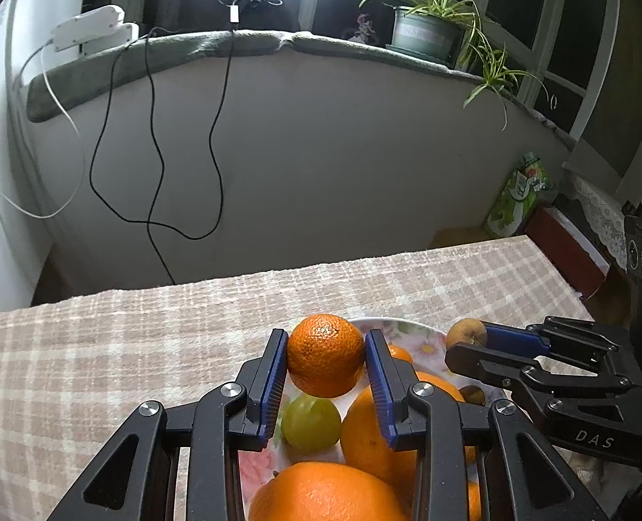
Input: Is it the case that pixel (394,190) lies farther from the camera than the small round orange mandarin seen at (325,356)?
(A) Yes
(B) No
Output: A
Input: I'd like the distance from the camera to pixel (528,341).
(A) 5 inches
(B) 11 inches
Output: A
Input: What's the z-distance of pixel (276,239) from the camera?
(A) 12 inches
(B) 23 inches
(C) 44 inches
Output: B
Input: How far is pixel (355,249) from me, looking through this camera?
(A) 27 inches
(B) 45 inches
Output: A
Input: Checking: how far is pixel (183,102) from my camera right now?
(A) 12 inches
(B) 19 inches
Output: A
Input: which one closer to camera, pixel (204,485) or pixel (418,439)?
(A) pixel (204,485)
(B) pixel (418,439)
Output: A
